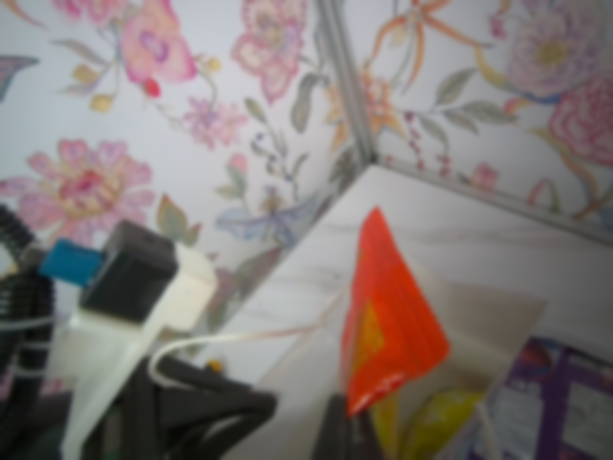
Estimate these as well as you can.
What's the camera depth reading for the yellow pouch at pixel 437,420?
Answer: about 28.4cm
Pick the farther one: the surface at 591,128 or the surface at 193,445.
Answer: the surface at 591,128
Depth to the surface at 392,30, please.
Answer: about 51.4cm
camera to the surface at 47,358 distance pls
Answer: about 15.0cm
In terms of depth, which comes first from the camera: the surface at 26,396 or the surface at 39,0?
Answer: the surface at 26,396
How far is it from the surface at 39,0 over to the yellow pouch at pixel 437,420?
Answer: about 56.4cm
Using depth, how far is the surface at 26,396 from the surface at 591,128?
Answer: about 59.1cm
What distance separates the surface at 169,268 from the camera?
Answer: about 14.6cm
